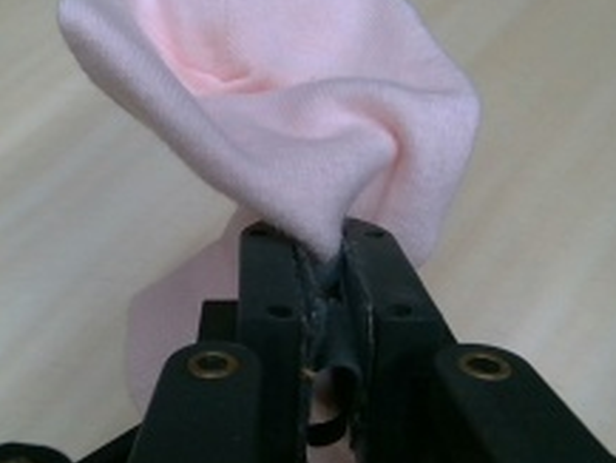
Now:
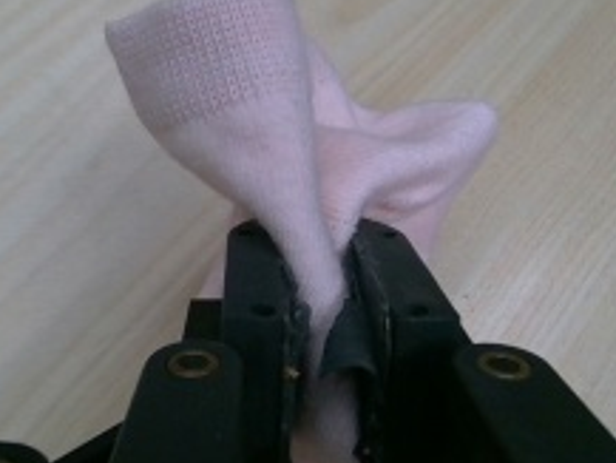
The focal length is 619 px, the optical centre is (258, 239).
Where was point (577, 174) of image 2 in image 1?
[535, 122]
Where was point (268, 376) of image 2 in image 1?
on the gripper
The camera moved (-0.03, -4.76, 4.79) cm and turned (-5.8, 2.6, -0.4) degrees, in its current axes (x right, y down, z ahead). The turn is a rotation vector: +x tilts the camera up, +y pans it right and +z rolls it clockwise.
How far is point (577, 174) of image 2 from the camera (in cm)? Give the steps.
In image 1: (535, 122)
Lens distortion: small
With the camera's turn undone = (535, 122) rotated by (5.8, -2.6, 0.4) degrees = (509, 60)
Disparity in y = 60 − 174 = -114 px
Pixels from centre = 60 − 239 = -179 px
Depth = (focal length × move down − pixels from centre × move ahead) ÷ disparity = (619 × (-4.76) − (-179) × 4.79) ÷ (-114) = (-2946.44 − (-857.41)) ÷ (-114) = -2089.03 ÷ (-114) = 18.3 cm
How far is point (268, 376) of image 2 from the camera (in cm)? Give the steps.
In image 1: it moves with the camera, so can't triangulate
Estimated depth ≈ 7.9 cm
